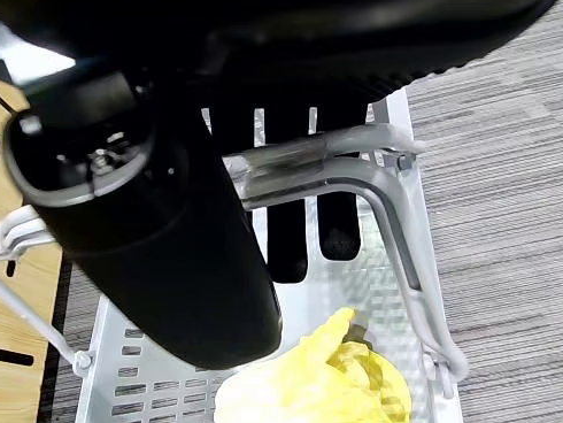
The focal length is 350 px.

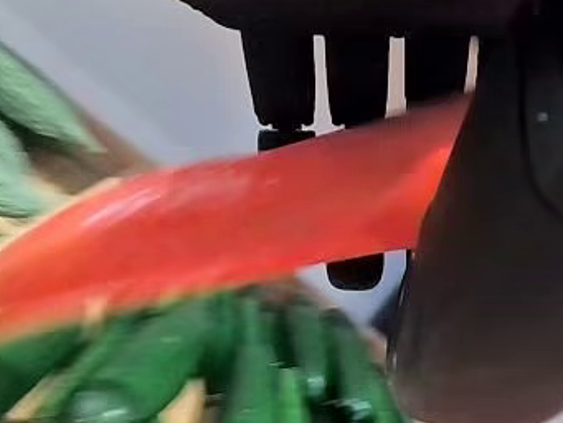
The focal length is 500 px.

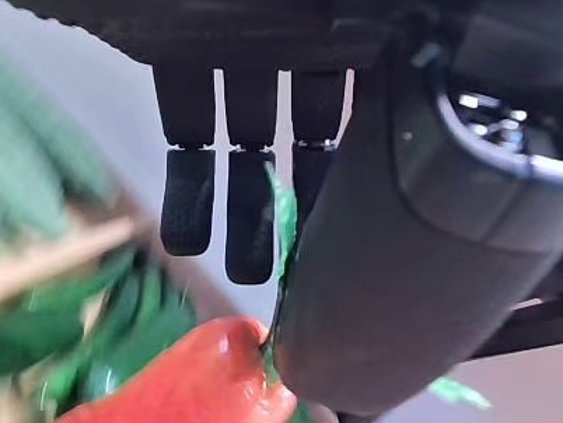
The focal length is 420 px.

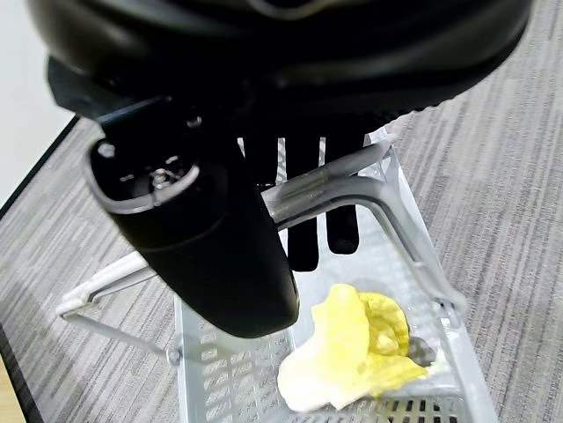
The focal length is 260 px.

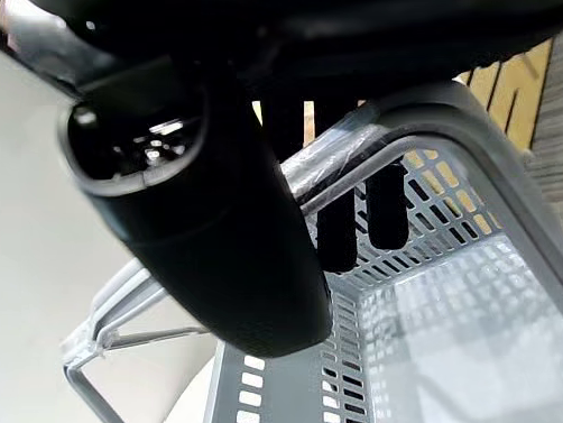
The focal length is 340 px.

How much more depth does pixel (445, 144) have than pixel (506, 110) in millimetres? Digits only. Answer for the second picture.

46

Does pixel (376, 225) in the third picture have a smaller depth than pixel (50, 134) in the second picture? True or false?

True.

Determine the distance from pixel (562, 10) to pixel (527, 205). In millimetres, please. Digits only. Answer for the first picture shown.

646

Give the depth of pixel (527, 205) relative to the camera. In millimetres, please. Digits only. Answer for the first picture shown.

684

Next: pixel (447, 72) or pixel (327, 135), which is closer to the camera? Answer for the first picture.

pixel (327, 135)

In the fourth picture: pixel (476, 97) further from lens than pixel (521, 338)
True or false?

True.

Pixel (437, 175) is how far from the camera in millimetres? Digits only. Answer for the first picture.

747

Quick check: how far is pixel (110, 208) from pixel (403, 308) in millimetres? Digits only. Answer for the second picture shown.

79

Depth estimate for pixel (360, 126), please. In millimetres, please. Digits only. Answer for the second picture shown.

120

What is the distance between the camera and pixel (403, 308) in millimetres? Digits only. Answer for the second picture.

98

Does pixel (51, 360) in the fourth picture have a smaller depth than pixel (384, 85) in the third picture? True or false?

False.

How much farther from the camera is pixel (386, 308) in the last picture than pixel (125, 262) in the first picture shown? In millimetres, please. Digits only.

316

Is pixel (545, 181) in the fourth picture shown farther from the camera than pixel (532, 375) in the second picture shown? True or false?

True.

